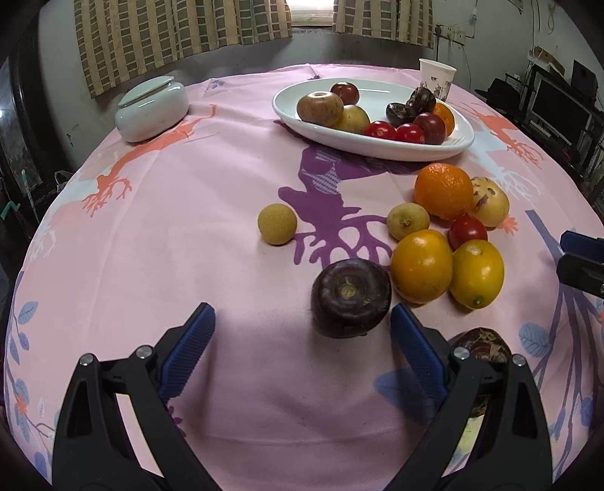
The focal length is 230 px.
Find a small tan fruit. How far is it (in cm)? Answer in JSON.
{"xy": [277, 224], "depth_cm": 14.3}
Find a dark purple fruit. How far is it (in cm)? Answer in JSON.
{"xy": [350, 298], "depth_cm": 10.7}
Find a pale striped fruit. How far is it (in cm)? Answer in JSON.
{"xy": [489, 202], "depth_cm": 13.6}
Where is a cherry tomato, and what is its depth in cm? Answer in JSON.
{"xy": [469, 231], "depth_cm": 12.7}
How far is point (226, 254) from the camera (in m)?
0.148
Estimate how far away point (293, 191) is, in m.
0.180
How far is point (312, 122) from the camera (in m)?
0.185
